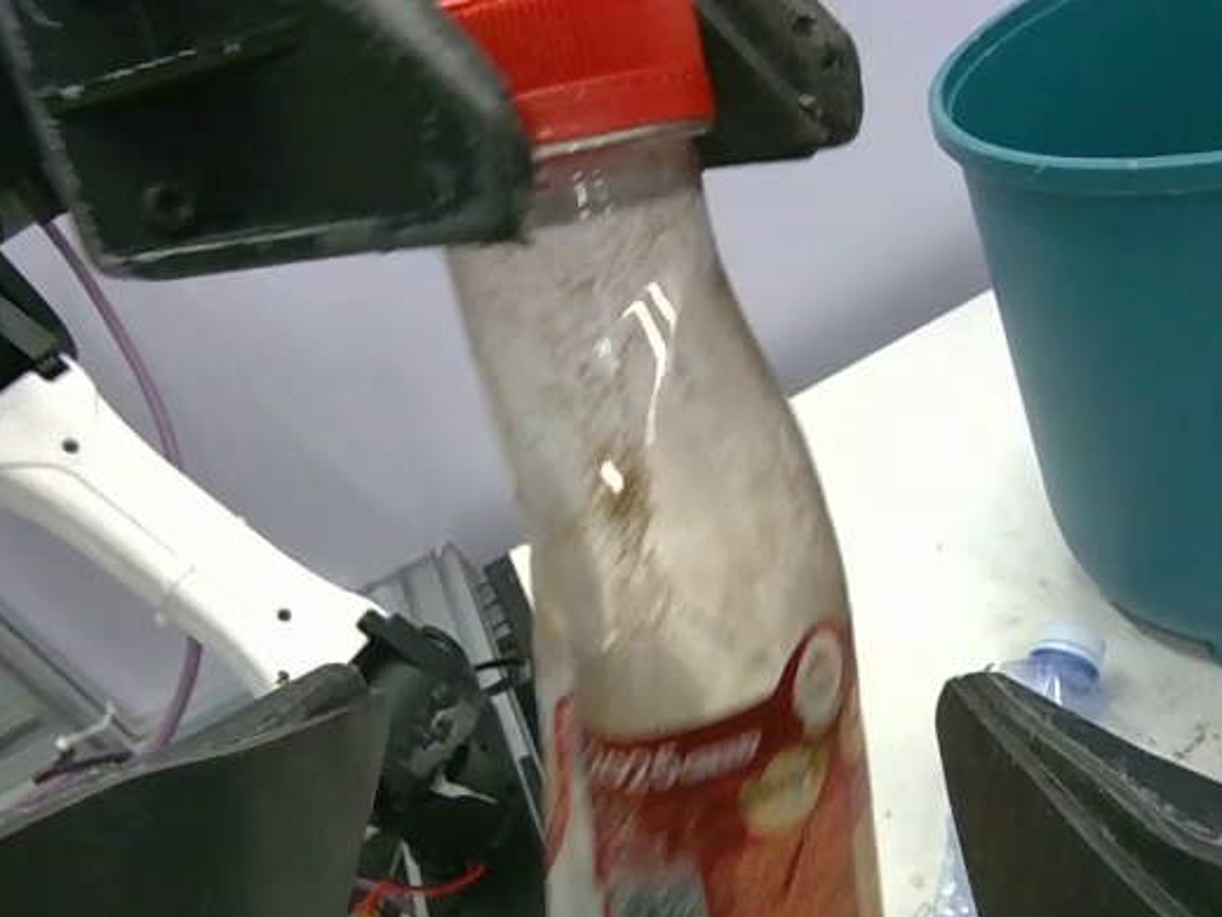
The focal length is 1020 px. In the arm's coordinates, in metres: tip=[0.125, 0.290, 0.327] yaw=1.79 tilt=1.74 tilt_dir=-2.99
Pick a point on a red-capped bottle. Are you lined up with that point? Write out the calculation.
Red-capped bottle: at (710, 821)
Spot straight below the gripper: (658, 687)
Gap right in the image ≈ 0.010 m
Gap up in the image ≈ -0.032 m
Image right, in the arm's axes = (cos(yaw), sin(yaw)) = (cos(1.79), sin(1.79)) = (-0.217, 0.976)
Image up, in the arm's axes = (-sin(yaw), cos(yaw)) = (-0.976, -0.217)
Move = gap right × image right + gap up × image up = 0.010 × (-0.217, 0.976) + (-0.032) × (-0.976, -0.217) = (0.029, 0.017) m
Target = tip + move = (0.125, 0.290) + (0.029, 0.017) = (0.154, 0.307) m
Distance to move = √(0.029² + 0.017²) = 0.034 m
Lined up (within 0.02 m)? 0.034 ≥ 0.02, so no
